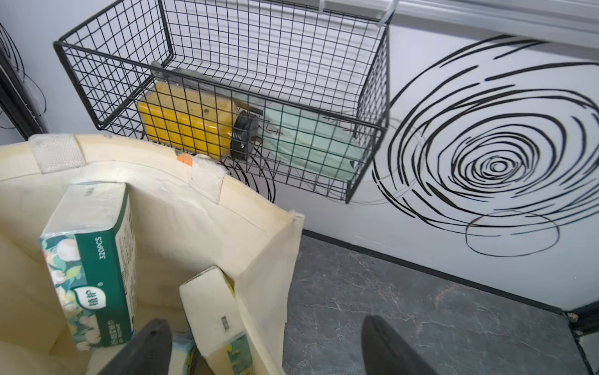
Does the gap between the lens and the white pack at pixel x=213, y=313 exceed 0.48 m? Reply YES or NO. NO
